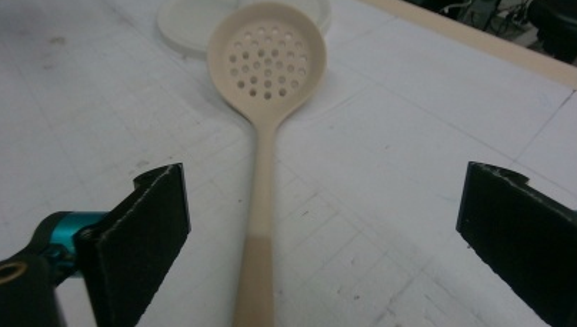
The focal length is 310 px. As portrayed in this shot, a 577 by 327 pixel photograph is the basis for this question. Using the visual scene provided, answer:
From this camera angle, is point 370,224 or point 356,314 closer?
point 356,314

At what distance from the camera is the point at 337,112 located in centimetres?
26.8

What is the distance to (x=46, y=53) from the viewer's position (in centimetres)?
33.3

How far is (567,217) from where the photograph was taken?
0.211 ft

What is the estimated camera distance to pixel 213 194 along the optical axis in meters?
0.213

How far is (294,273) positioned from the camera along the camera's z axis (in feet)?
0.581

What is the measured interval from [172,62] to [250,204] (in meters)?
0.199

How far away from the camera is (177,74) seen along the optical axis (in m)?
0.305

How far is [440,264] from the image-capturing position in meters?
0.179

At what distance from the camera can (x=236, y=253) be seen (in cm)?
18.6

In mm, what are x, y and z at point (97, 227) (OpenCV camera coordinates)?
(-39, 13, 63)

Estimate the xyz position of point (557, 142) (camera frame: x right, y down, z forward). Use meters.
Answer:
(0.212, -0.017, 0.242)

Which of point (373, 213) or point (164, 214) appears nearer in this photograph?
point (164, 214)

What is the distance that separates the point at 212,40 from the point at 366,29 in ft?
0.630

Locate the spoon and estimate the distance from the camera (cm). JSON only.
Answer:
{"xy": [264, 72], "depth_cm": 27.3}

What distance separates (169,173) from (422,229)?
0.540 ft

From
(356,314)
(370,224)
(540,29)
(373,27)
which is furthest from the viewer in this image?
(540,29)

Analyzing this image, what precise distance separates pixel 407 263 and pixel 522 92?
21.8 cm
